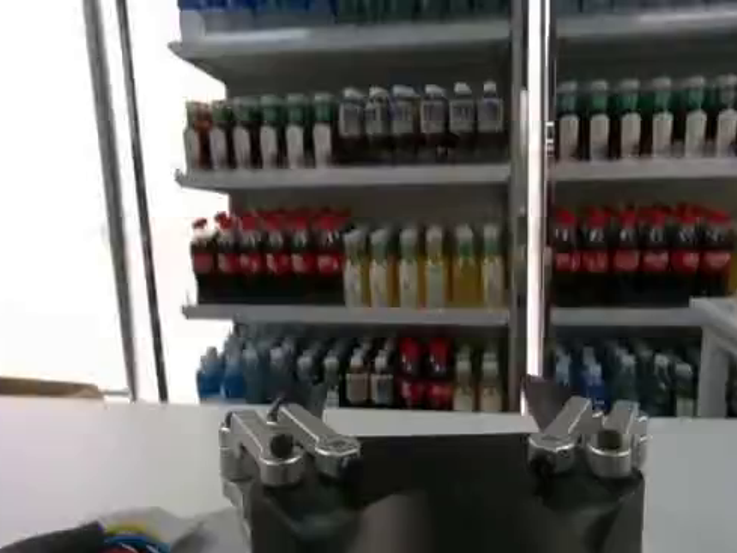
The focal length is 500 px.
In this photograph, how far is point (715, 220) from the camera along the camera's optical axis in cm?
113.2

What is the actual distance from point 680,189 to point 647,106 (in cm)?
38.5

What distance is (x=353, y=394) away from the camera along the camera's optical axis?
1.346 metres

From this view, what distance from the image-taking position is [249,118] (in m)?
1.382

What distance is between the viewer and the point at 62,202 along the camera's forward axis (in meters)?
2.233

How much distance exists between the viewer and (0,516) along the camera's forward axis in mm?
407

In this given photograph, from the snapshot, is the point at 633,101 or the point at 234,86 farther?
the point at 234,86

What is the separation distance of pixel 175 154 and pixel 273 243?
0.956m

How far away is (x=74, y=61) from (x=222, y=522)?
89.82 inches

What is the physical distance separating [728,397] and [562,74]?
964mm

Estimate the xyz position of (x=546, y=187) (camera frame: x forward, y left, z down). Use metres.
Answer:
(1.068, -0.391, -0.195)

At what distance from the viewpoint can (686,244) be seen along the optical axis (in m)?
1.138

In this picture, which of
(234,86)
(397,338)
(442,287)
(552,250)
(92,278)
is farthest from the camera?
(92,278)

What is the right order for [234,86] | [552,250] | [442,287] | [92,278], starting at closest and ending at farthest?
[552,250] < [442,287] < [234,86] < [92,278]

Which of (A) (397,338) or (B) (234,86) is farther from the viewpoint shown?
(B) (234,86)

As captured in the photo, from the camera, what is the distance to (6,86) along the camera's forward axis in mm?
2198

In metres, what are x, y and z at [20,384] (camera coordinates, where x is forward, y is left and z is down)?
(2.317, 1.517, 0.476)

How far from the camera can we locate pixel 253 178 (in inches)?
53.50

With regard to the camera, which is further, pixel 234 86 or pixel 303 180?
pixel 234 86

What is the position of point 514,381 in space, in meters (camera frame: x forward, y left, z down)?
(1.222, -0.369, 0.265)

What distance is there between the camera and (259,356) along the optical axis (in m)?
1.419

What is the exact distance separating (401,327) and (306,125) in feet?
2.065

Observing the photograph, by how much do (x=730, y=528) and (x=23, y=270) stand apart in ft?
8.817
